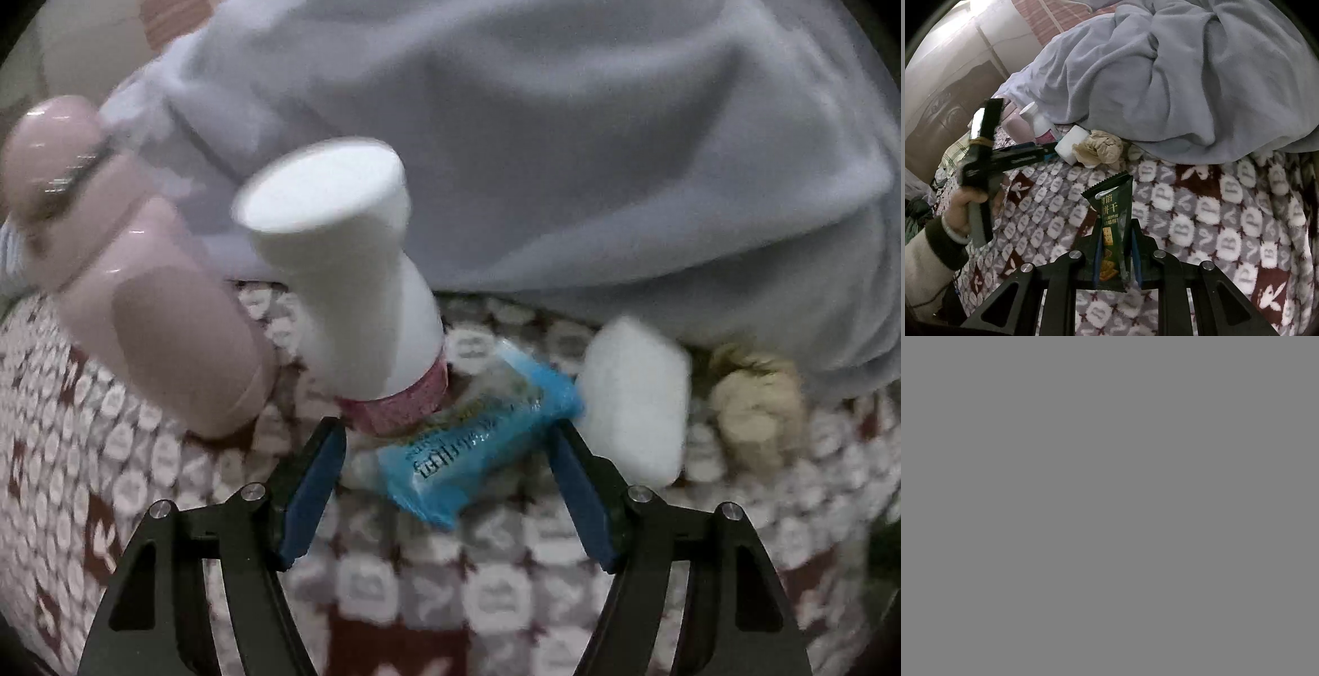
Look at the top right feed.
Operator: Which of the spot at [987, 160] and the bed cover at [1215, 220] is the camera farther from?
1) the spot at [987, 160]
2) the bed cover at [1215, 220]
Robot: 1
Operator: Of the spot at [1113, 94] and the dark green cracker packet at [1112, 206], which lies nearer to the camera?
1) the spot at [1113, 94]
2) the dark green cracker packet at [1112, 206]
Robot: 2
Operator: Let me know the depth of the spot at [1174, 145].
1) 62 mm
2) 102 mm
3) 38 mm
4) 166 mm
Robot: 4
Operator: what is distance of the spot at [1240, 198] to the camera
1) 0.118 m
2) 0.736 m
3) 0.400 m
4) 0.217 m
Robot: 1
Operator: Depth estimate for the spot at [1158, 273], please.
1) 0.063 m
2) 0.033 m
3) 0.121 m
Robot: 1
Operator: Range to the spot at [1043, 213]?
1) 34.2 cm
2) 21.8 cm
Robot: 2
